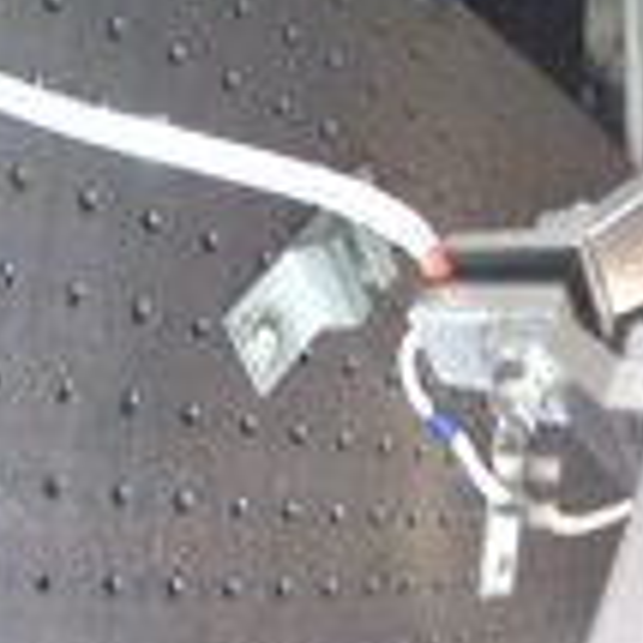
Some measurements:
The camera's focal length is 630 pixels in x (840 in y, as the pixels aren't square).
**Question:** Compared with point x=405, y=153, is point x=183, y=603 farther from the camera?
**Answer:** No

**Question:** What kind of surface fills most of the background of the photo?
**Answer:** A dark board with rows of holes.

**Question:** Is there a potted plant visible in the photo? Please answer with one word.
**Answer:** No

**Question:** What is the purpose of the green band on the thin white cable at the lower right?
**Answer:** The band is blue, not green; its purpose is unclear.

**Question:** Where along the depth axis is the fixture at pixel x=309, y=303, counting from the camera, in centimetres?
**Answer:** 26.2

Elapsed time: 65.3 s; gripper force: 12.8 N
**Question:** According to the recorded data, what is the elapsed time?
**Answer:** The elapsed time is 65.3 s.

**Question:** What's the depth of point x=255, y=495 in this frame, in centimetres?
**Answer:** 25.0

